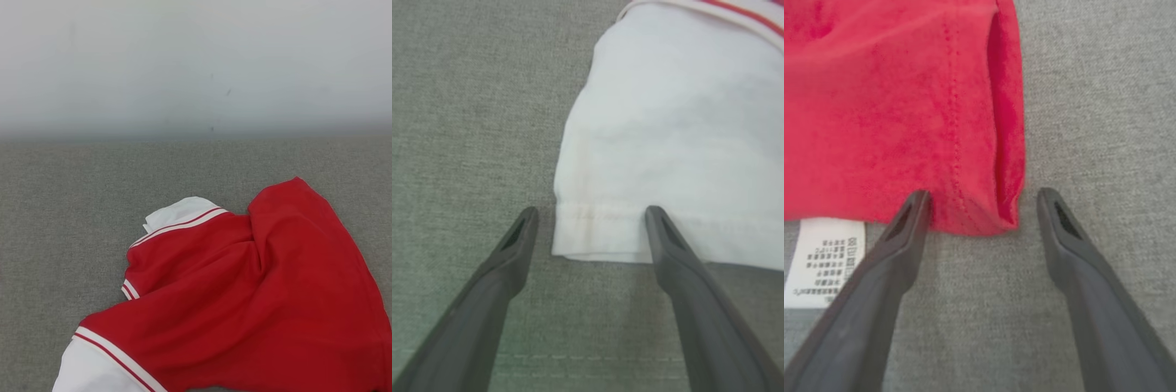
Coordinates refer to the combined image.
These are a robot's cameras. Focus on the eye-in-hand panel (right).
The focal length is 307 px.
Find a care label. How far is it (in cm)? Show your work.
Location: (824, 261)
Endpoints: (814, 308), (837, 219)
Apparent size = sqrt((837 - 814)^2 + (308 - 219)^2) = 92 px
Real size: about 3.2 cm
Depth = focal length * real size / apparent size = 307 * 3.2 / 92 = 10.7 cm
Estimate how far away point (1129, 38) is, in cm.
11.4
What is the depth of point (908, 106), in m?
0.110
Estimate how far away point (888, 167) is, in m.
0.112
